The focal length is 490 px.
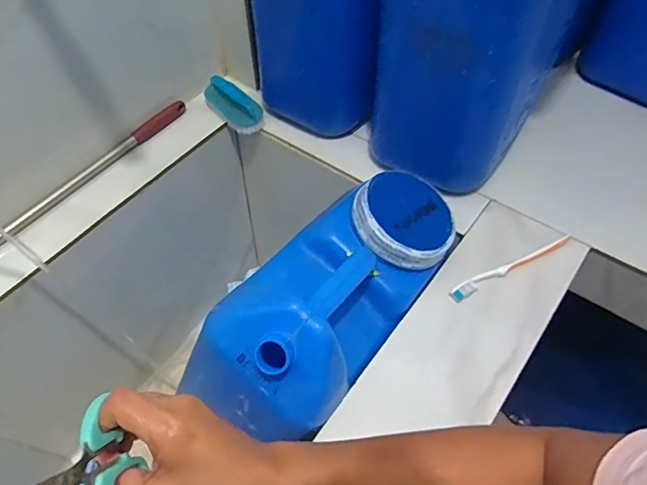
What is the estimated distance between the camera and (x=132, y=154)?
71.2cm

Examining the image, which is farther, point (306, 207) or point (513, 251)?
point (306, 207)

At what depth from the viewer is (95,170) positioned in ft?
2.230

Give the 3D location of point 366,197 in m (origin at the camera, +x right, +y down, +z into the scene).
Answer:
(0.048, -0.052, 0.563)

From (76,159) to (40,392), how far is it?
0.375m

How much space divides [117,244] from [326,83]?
41.7cm

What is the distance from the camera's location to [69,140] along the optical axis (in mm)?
625

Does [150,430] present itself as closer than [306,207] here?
Yes

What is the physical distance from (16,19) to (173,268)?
1.568 ft

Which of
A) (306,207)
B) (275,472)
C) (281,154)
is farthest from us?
(306,207)

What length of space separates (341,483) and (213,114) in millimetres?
597

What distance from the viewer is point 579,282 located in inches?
26.62

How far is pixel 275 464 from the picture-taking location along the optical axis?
32.0 centimetres

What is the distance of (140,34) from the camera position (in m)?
0.632

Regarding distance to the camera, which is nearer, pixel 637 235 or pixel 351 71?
pixel 351 71

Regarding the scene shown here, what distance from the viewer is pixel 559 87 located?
83.2cm

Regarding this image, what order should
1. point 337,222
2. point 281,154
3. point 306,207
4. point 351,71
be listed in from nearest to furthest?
point 337,222 < point 351,71 < point 281,154 < point 306,207

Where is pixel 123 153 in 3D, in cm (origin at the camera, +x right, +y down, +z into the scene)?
(-29.9, -13.3, 70.4)

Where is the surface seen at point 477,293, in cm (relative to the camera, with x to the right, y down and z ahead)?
(17.8, 5.9, 58.3)

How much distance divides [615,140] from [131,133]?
0.793 metres

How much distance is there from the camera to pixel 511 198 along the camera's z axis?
1.048 meters

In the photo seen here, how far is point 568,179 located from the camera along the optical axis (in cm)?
96.8

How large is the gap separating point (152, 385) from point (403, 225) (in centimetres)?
63.1
